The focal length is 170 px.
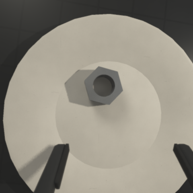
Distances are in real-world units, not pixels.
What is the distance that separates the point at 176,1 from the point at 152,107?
12.3 centimetres

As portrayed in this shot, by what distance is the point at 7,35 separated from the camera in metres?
0.171

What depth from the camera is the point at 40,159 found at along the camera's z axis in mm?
157

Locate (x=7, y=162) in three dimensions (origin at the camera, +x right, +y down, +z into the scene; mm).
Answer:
(-85, 63, 167)

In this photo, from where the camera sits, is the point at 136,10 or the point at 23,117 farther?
the point at 136,10

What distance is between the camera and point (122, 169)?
17.2 centimetres

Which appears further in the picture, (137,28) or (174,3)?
(174,3)

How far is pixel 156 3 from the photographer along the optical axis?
186 millimetres

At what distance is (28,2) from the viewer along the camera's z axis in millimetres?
174

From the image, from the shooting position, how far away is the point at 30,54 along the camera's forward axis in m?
0.154

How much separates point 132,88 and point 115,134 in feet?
0.163

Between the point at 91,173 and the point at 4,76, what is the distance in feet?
0.418

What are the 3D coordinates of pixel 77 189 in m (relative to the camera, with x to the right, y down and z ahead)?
(-0.018, 0.087, 0.159)

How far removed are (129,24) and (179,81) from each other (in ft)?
0.250

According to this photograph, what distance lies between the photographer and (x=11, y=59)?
0.560 ft

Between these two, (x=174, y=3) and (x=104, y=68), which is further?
(x=174, y=3)

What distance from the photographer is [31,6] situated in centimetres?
17.4
